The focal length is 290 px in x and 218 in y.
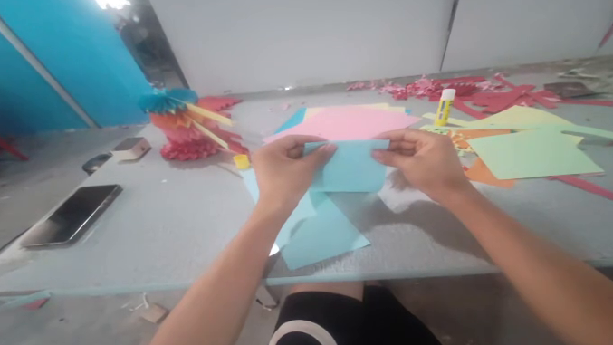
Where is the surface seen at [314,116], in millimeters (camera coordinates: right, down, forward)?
(21, -183, 757)

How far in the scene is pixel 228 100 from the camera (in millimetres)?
960

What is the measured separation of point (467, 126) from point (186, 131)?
0.564 m

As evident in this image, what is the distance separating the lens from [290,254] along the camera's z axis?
1.121 feet

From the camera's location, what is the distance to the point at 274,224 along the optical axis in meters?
0.305

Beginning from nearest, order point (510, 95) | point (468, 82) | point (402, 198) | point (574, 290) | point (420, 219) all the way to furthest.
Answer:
point (574, 290), point (420, 219), point (402, 198), point (510, 95), point (468, 82)

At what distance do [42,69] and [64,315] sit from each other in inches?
125.62

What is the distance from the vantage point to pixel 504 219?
282mm

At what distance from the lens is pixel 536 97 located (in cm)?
72.0

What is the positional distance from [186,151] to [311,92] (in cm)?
49.5

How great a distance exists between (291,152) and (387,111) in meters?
0.485

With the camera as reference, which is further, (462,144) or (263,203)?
(462,144)

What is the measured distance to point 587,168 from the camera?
1.438 ft

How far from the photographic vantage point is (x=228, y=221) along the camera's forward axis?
417 mm

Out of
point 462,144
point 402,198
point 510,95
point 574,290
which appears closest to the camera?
point 574,290

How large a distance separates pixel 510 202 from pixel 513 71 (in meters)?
0.796

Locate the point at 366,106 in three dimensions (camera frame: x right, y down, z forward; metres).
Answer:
(0.161, -0.229, 0.795)

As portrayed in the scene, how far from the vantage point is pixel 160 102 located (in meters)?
0.584

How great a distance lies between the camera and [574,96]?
2.336 feet

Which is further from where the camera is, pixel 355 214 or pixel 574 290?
pixel 355 214

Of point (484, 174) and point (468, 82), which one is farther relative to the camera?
point (468, 82)

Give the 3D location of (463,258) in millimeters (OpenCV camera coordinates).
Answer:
(180, 131, 311)

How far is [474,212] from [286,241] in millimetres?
225
